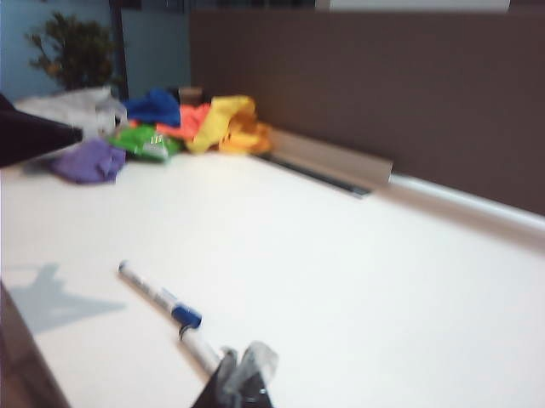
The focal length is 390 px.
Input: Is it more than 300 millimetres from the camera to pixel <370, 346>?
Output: yep
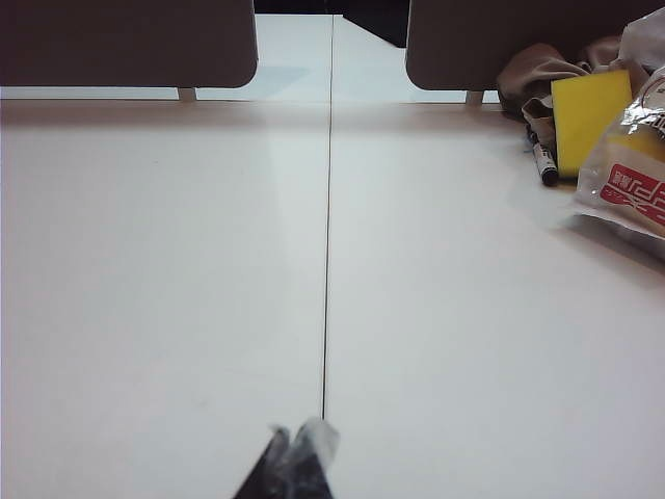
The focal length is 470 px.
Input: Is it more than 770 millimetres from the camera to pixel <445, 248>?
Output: nope
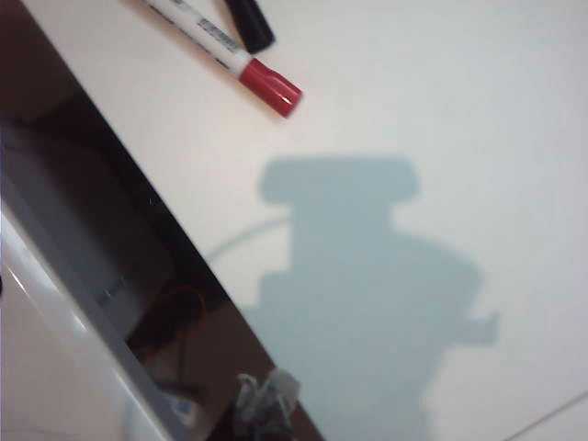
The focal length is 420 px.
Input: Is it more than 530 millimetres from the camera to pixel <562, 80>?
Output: nope
